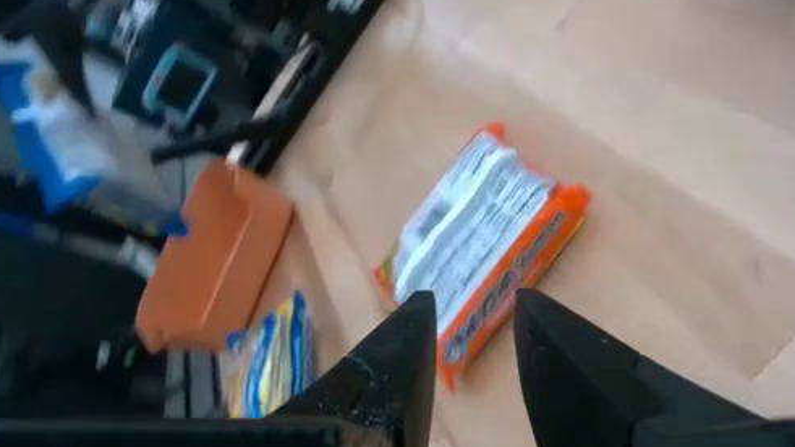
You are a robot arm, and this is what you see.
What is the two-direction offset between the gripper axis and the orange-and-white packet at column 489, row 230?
Shift 1.2 inches to the right and 2.3 inches down.
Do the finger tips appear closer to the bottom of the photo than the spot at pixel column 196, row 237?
Yes.
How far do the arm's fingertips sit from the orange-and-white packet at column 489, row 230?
7.9 inches away.
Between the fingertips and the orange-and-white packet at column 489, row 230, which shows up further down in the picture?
The fingertips are further down in the picture.
